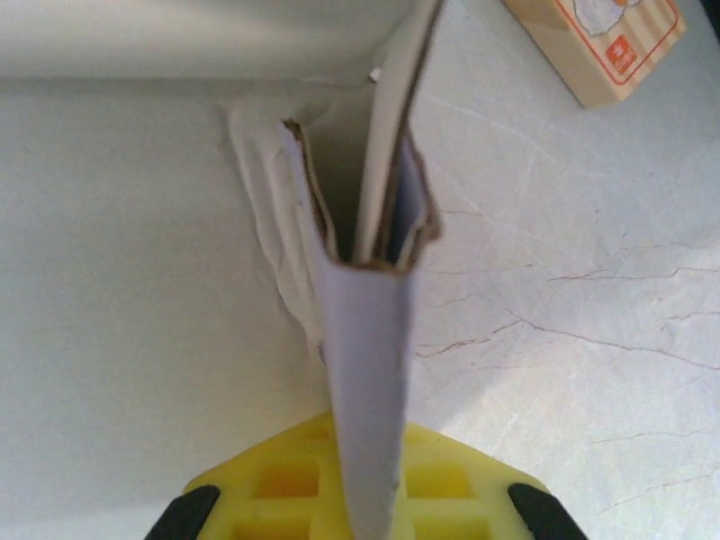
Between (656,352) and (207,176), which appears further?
(656,352)

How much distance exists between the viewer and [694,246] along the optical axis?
151 mm

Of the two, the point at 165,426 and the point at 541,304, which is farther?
the point at 541,304

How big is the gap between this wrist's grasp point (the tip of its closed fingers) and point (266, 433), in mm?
43

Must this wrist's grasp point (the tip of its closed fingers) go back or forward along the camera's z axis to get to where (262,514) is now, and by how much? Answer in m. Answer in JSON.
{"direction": "back", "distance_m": 0.034}

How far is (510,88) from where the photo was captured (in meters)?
0.127

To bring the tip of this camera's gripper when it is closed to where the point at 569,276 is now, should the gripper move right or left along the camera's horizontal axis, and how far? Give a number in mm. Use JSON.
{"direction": "right", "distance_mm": 67}

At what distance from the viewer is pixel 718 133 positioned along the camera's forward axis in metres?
0.146

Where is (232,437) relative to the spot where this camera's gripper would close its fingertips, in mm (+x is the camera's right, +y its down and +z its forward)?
(-36, 11, 30)

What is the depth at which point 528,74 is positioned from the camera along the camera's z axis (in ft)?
0.419

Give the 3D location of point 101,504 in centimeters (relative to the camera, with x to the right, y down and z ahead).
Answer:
(-6.8, 6.2, 11.7)

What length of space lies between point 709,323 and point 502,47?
4.83 inches

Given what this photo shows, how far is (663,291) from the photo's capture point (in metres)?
0.150

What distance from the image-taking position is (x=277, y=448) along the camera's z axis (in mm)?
75

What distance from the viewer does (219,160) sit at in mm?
112

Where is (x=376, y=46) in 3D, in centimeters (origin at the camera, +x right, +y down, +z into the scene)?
(0.6, -6.0, 11.7)

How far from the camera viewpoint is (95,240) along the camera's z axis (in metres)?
0.108

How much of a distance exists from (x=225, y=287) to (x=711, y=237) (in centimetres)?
16.2

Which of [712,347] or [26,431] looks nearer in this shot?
[26,431]

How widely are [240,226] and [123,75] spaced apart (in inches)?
1.74

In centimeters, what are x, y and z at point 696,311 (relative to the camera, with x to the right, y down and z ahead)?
(12.1, 1.4, 15.5)

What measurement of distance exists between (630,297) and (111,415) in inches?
6.39

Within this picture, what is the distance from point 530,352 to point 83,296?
0.129 meters

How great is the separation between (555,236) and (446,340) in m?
0.047

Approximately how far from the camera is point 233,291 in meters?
0.117
